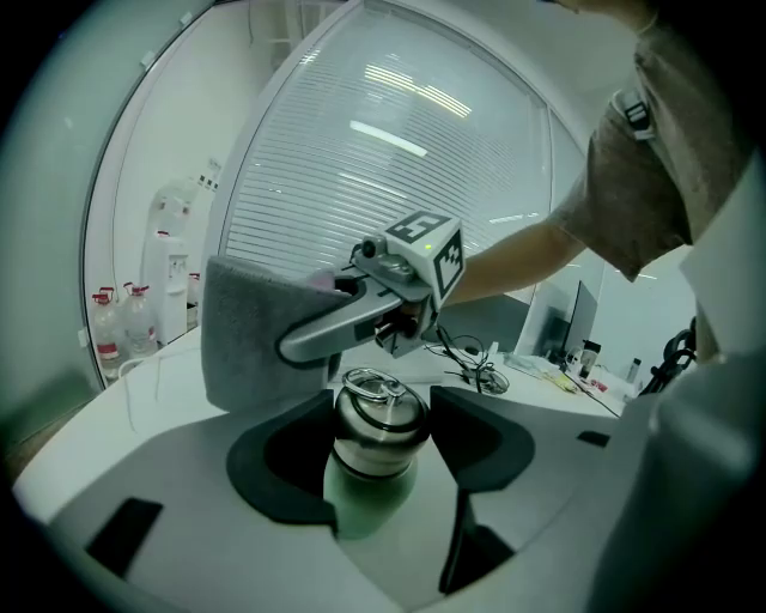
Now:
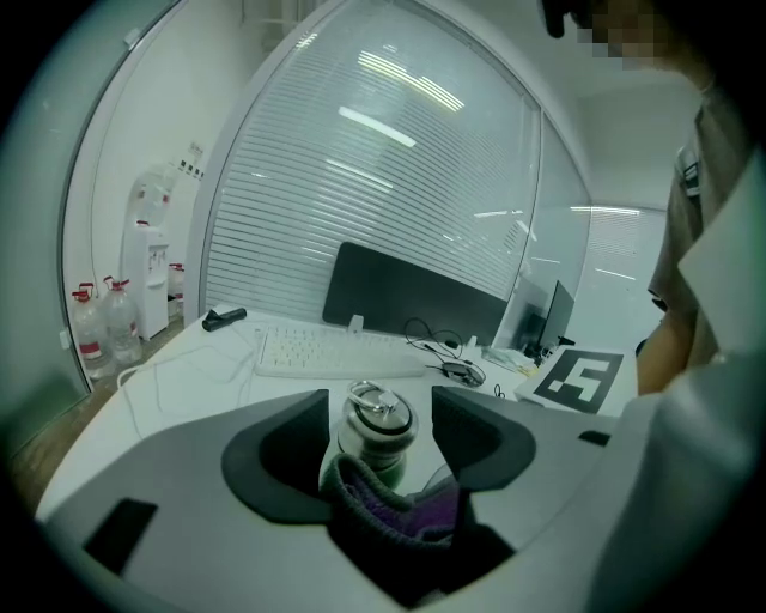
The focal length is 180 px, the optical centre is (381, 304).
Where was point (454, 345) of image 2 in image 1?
[474, 351]
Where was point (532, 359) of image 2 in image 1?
[557, 366]
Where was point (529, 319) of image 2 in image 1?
[552, 323]
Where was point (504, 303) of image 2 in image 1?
[526, 306]
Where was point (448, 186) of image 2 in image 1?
[459, 191]
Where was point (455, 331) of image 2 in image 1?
[475, 336]
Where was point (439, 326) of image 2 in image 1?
[459, 331]
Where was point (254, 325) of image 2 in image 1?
hidden
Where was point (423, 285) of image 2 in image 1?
hidden
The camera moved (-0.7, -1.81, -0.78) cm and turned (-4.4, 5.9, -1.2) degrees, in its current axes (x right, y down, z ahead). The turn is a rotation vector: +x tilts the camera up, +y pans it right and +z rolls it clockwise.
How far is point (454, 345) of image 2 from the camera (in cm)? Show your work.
In image 1: (474, 351)
Lens distortion: too large to triangulate
Estimated depth ≈ 71.1 cm
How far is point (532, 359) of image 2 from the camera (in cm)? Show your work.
In image 1: (557, 366)
Lens distortion: too large to triangulate
Estimated depth ≈ 81.9 cm
